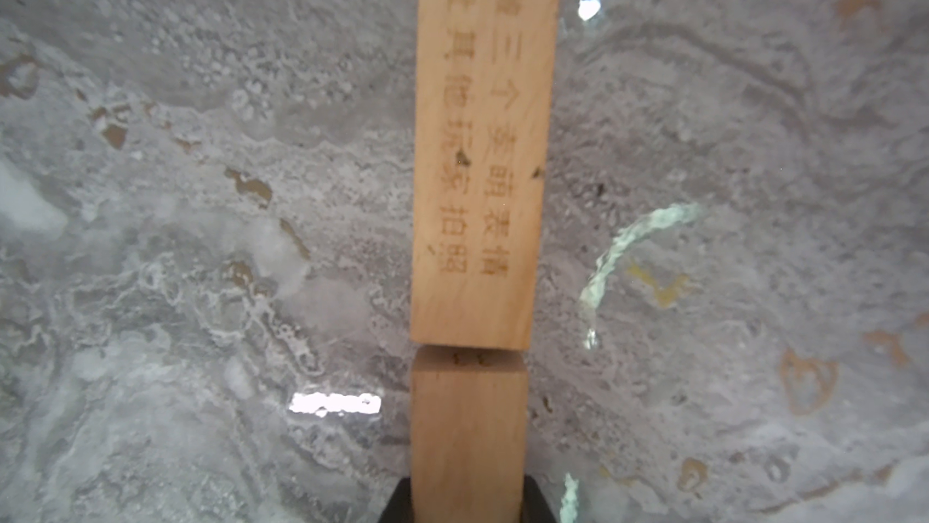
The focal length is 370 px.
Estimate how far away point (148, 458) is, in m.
0.101
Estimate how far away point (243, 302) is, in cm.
9.1
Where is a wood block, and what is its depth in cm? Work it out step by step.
Pixel: (485, 11)
Opposite edges: (415, 153), (545, 158)
Apparent size = √((545 - 415)² + (158 - 153)²) = 130 px
Actual size ≈ 2.4 cm
Distance from the camera = focal length · actual size / apparent size = 370 · 2.4 / 130 = 6.8 cm
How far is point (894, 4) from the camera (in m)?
0.073
